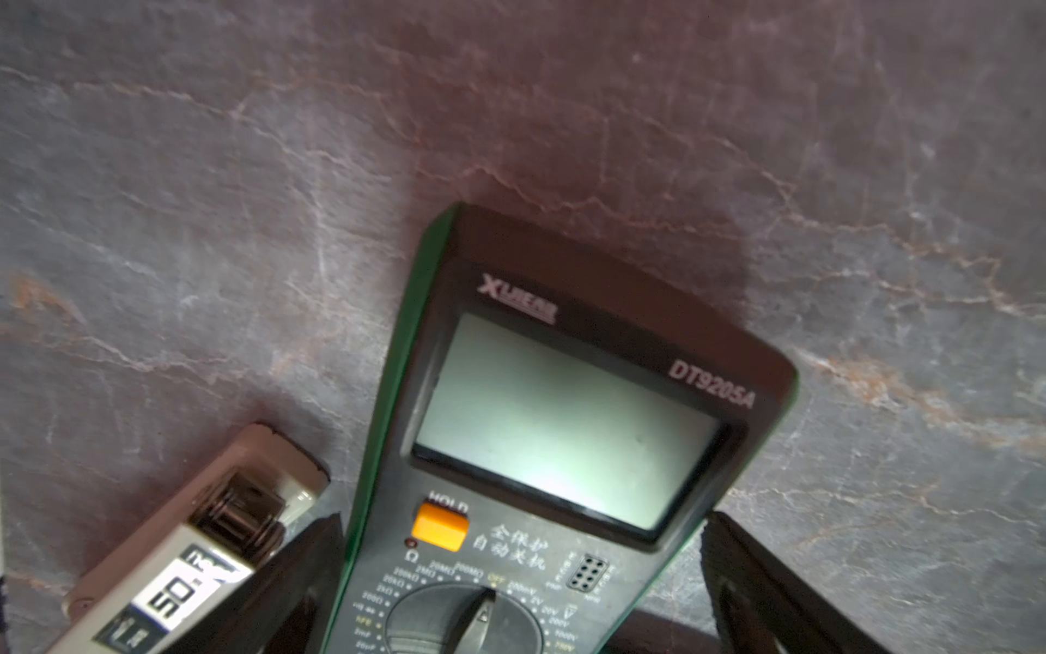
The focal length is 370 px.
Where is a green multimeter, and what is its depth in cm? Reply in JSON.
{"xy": [579, 407], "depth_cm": 7.6}
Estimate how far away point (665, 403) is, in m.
0.07
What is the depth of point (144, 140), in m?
0.09
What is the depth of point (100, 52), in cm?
8.2
